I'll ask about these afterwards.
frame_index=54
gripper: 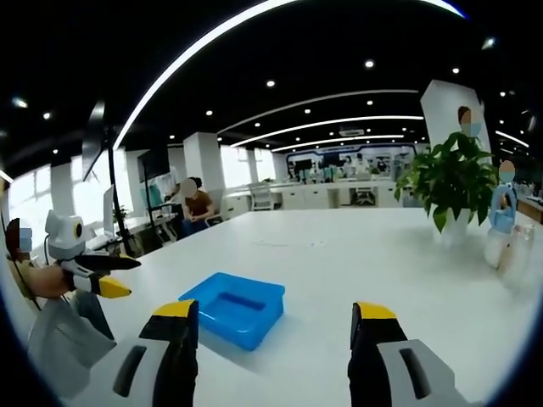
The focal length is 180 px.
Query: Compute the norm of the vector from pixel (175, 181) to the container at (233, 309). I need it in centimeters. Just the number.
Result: 274
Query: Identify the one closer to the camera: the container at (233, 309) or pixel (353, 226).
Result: container at (233, 309)
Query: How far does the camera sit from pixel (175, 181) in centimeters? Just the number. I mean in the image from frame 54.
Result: 250
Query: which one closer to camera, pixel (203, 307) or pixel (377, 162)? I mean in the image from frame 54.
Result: pixel (203, 307)
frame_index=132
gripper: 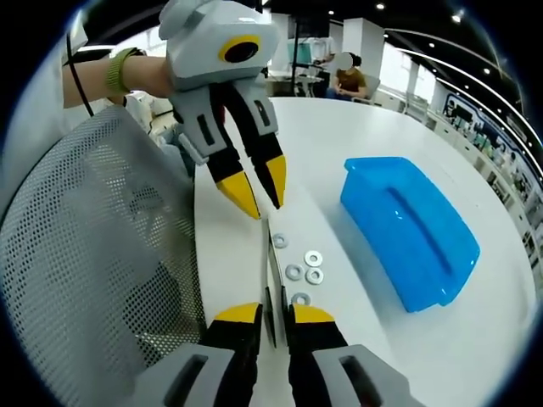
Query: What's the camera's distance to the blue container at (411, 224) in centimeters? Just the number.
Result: 18
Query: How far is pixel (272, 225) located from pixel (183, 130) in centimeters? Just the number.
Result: 12
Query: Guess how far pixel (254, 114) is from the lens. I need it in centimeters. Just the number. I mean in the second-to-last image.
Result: 359
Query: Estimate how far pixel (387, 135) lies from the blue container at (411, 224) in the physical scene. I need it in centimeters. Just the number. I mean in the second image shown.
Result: 35
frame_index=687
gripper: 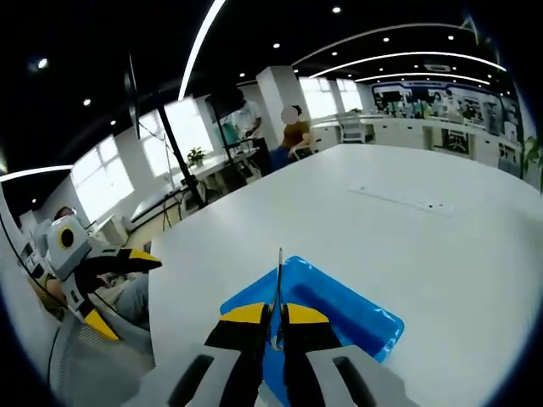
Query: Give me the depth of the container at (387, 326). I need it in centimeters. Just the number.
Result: 12
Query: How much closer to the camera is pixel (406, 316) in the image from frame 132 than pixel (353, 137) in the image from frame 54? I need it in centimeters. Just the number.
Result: 464
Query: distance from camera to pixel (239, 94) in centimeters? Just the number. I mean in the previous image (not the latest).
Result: 12
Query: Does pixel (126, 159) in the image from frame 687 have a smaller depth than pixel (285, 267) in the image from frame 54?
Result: no
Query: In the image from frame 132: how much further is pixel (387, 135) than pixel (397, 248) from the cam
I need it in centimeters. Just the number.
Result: 27
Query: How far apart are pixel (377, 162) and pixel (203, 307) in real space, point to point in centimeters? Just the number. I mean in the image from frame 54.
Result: 568
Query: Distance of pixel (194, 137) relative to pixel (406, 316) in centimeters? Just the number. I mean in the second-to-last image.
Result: 24
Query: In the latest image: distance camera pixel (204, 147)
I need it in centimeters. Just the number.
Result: 398
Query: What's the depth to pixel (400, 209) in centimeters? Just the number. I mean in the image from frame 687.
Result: 32
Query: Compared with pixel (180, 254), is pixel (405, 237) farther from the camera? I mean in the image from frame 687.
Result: no
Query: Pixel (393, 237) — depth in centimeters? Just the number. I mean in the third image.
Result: 27
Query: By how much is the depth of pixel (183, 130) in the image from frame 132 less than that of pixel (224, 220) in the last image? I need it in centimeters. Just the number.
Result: 41
